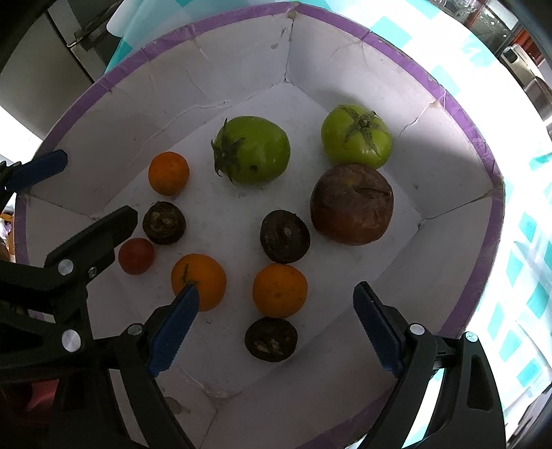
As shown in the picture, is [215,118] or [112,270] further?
[215,118]

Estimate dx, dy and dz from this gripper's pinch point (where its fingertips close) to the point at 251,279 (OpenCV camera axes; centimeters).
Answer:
(-2.4, 0.8, 5.3)

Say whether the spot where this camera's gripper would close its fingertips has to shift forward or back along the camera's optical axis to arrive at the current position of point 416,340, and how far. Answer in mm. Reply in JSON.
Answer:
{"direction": "back", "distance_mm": 70}

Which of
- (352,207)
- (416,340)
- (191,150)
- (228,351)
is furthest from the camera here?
(191,150)

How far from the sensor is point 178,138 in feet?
0.66

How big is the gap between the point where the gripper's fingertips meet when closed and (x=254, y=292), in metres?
0.04

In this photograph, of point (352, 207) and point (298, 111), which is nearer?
point (352, 207)

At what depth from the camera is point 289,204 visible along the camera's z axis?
0.20 m

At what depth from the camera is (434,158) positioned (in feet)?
0.47

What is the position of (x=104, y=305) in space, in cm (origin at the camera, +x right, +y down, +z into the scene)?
(-15.6, 6.9, 13.4)

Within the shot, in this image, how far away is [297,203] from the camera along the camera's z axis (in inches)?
7.70

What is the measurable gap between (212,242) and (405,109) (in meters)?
0.21

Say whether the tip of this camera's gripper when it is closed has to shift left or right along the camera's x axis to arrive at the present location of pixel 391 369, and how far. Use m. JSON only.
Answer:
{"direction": "right", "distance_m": 0.043}

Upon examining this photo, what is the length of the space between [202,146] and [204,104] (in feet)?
0.16

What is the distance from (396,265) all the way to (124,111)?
0.28 metres

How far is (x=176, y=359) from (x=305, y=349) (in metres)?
0.13

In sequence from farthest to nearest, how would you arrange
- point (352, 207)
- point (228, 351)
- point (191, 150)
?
point (191, 150) → point (228, 351) → point (352, 207)

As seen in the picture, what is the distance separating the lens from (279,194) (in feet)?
0.64

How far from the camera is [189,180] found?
0.20 metres

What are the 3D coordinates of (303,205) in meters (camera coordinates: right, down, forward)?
(0.024, -0.022, 0.196)

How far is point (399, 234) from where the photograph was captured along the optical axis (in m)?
0.19

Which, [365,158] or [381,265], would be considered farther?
[381,265]

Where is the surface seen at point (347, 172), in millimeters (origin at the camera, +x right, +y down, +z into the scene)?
(52, -42, 147)

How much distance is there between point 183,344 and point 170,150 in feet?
0.66

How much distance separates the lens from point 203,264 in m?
0.15

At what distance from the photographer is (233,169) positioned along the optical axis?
0.16 m

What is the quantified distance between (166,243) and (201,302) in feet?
0.21
